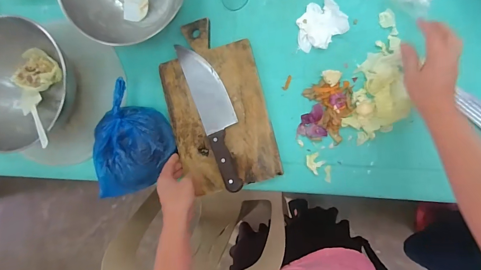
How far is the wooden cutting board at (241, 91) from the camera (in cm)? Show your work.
Edges: (200, 19), (244, 184)
True size parallel to the image plane ≈ 33.3 cm
Apparent size = √((244 − 200)² + (184 − 19)²) = 171 px
Focal length ≈ 280 px
Distance from the camera = focal length × true size ÷ apparent size = 280 × 33.3 ÷ 171 = 54.5 cm
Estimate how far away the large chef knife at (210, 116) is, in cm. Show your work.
Edges: (186, 48), (239, 190)
True size parallel to the image plane ≈ 28.6 cm
Apparent size = √((239 − 186)² + (190 − 48)²) = 152 px
Distance from the camera = focal length × true size ÷ apparent size = 280 × 28.6 ÷ 152 = 52.7 cm
